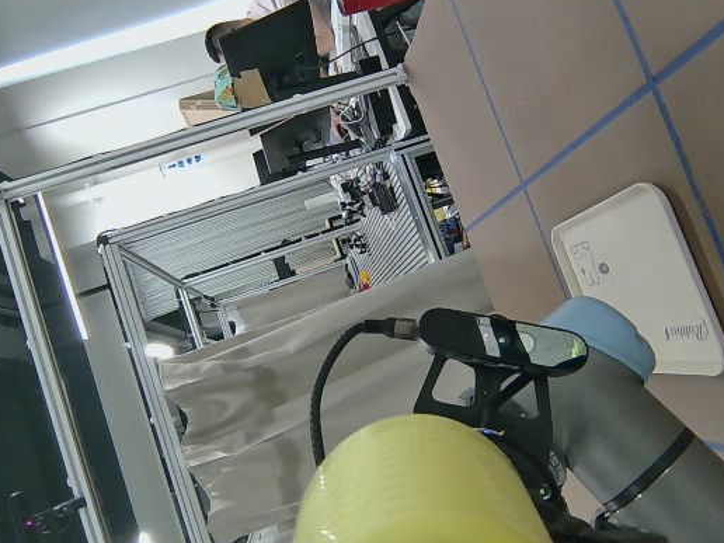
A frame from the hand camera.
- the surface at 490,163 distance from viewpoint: 113.8 centimeters
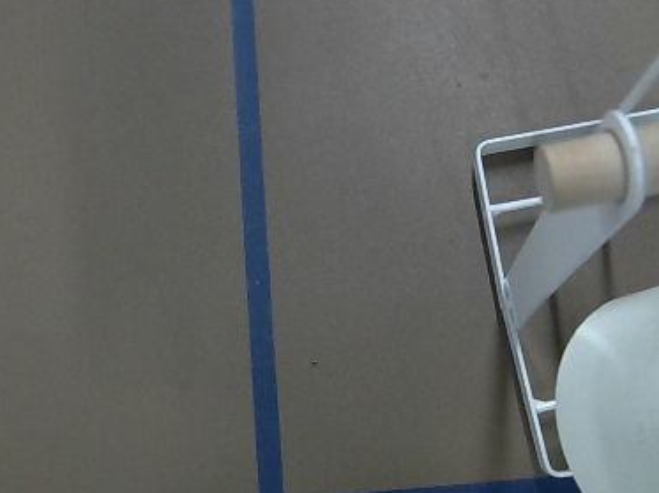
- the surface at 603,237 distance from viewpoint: 17.5 centimeters
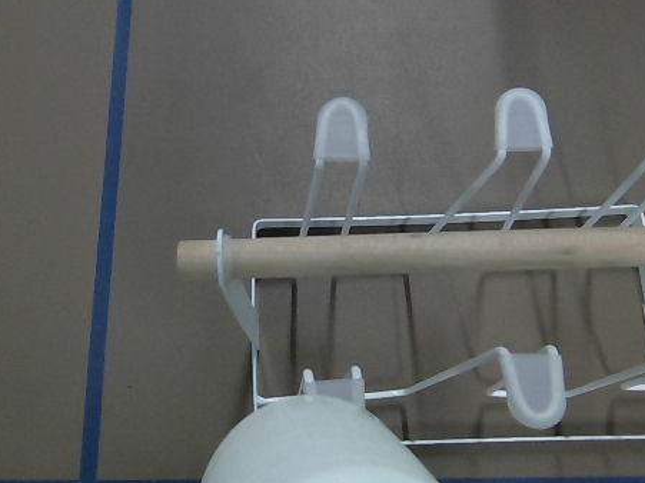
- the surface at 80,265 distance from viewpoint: 39.6 centimeters
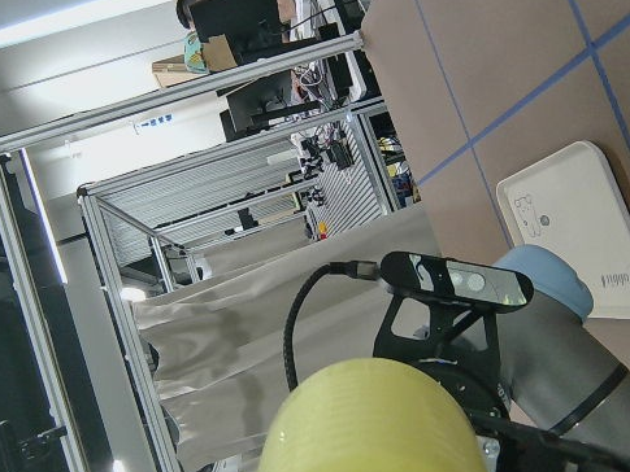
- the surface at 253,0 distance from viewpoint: 214.0 centimeters
